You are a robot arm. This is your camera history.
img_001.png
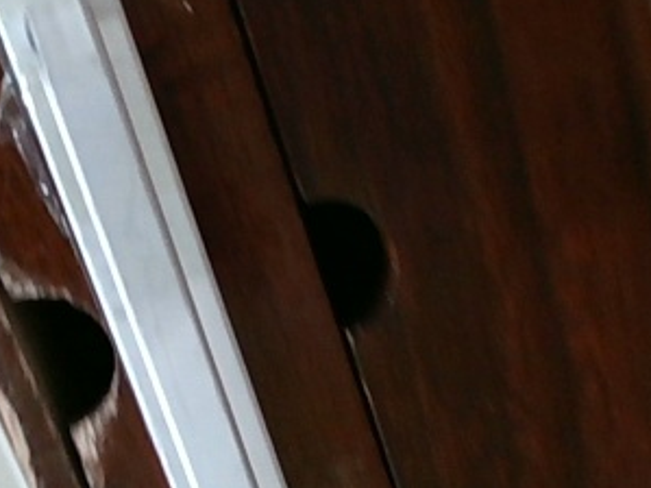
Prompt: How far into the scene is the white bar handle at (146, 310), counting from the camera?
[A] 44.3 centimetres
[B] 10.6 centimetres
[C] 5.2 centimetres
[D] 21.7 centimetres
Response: D

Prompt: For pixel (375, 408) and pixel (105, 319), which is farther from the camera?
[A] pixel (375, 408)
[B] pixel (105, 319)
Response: A

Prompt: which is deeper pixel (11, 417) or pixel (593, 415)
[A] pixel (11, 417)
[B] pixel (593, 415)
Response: B

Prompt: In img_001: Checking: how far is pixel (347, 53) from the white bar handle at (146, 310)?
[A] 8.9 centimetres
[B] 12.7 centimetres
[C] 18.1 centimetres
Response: A

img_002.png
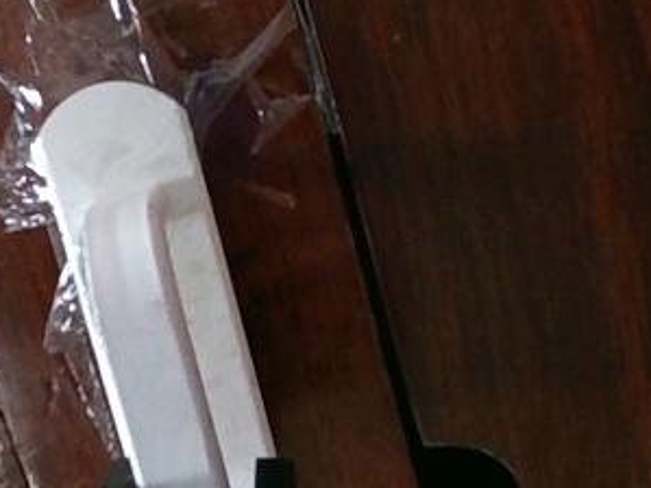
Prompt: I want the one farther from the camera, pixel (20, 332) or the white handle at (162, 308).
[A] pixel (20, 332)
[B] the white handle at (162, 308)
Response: A

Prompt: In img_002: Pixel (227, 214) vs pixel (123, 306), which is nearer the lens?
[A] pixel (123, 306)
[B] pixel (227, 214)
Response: A

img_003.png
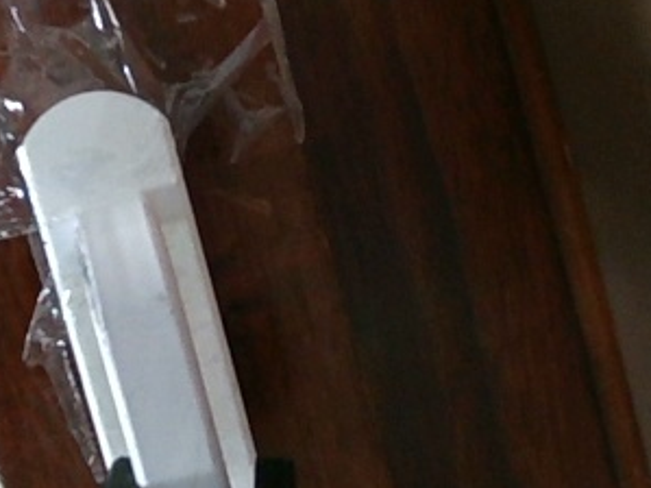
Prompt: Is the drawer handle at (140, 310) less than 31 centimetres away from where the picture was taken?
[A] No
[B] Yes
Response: B

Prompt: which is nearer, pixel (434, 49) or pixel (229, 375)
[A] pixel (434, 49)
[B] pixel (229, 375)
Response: B

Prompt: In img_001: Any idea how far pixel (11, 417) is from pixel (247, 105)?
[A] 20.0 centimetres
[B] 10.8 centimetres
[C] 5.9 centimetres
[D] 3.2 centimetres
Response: B

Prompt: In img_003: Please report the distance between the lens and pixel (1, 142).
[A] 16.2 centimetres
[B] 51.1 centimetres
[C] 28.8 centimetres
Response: A

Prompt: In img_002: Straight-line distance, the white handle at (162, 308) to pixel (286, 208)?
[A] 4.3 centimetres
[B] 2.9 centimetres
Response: A

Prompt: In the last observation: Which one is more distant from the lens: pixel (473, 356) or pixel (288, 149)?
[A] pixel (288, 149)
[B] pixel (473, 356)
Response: B

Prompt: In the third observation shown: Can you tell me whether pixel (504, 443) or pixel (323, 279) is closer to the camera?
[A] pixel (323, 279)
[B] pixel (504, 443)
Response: A

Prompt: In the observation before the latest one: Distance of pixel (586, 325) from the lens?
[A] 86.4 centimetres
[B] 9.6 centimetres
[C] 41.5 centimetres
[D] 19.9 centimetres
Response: D

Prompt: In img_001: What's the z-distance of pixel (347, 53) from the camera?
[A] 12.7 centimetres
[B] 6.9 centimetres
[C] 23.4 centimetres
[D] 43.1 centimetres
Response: C

